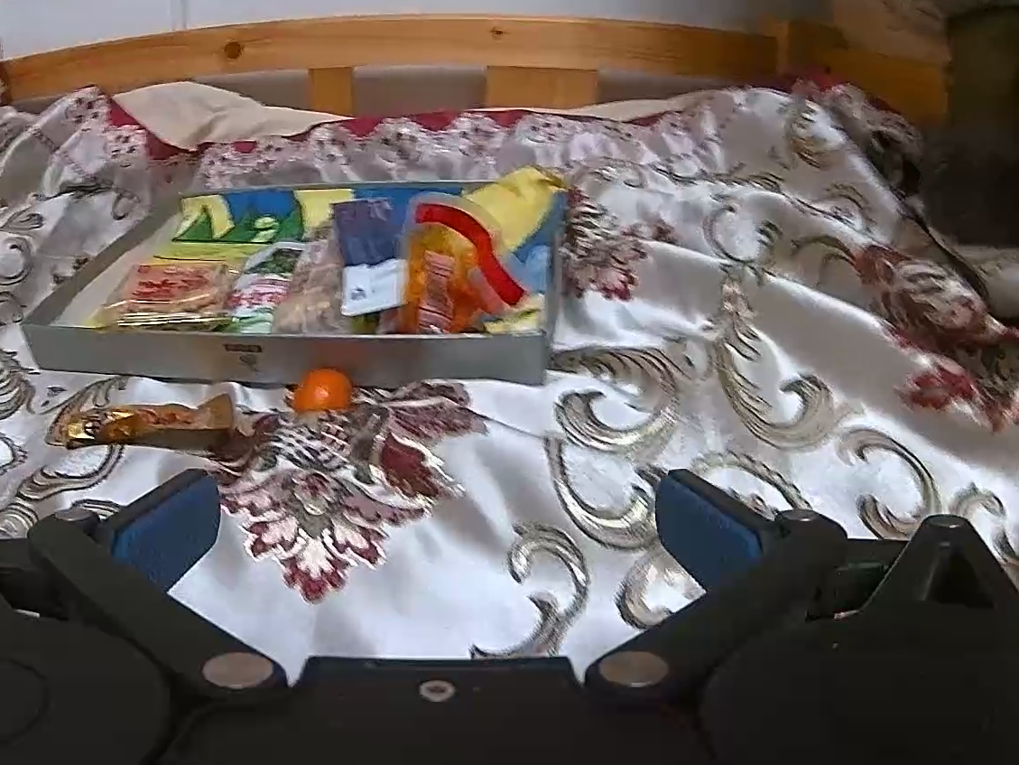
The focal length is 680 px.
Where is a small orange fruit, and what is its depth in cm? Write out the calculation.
Position in the image: (327, 389)
Opposite edges: (295, 390), (353, 390)
Span in pixels = 353 - 295 = 58 px
Physical span ≈ 3.1 cm
Distance = focal length * physical span / span in pixels = 680 * 3.1 / 58 = 36.3 cm
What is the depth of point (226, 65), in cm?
68.7
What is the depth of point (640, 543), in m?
0.238
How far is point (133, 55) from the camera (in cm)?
68.4
